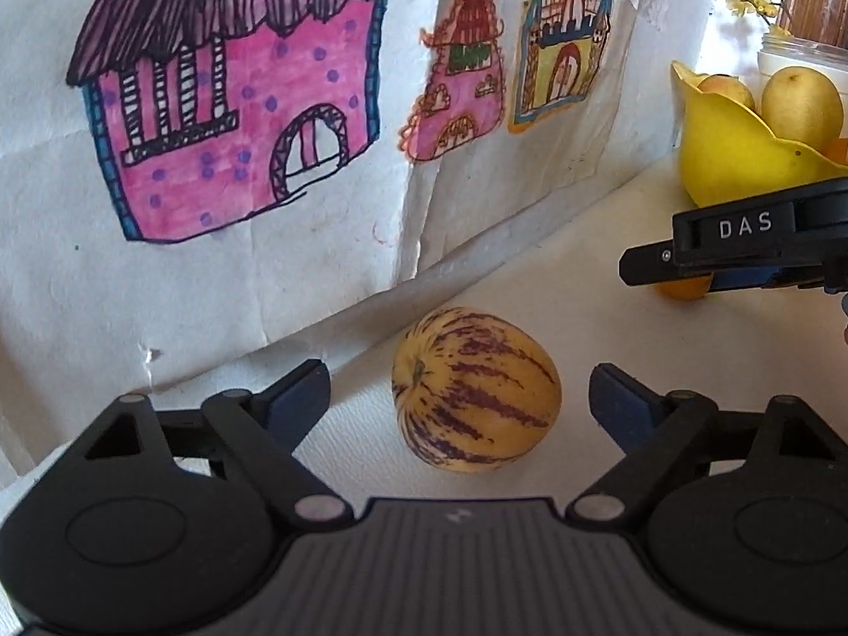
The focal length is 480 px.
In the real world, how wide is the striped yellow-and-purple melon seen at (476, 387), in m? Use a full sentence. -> A gripper closing on the striped yellow-and-purple melon seen at (476, 387) needs an opening of about 0.050 m.
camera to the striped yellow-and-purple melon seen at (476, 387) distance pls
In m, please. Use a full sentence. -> The distance from the camera to the striped yellow-and-purple melon seen at (476, 387) is 0.124 m.
